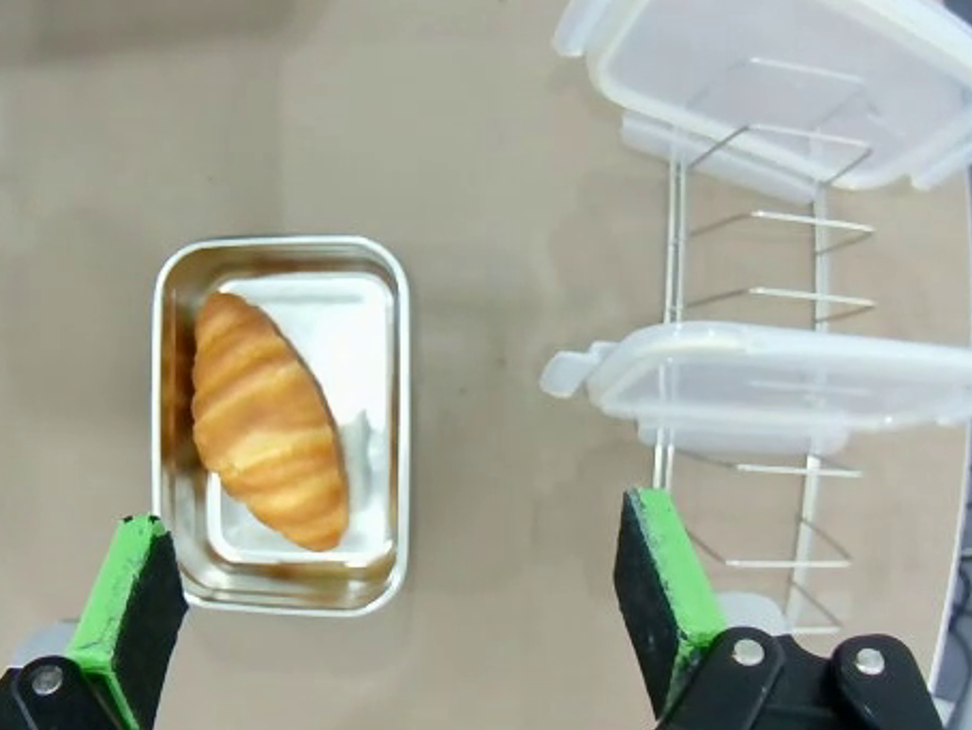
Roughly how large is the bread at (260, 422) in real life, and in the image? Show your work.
Real size ≈ 14.0 cm
Endpoints: (214, 294), (305, 546)
Size in the image = sqrt((305 - 214)^2 + (546 - 294)^2) = 268 px
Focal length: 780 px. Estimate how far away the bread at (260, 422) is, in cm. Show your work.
Distance from the camera = focal length * real size / size in the image = 780 * 14.0 / 268 = 40.7 cm
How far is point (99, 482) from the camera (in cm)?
43.8
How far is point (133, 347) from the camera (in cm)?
43.7
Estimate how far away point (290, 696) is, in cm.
42.5
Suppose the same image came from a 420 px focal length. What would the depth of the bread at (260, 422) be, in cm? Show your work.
Distance from the camera = focal length * real size / size in the image = 420 * 14.0 / 268 = 21.9 cm
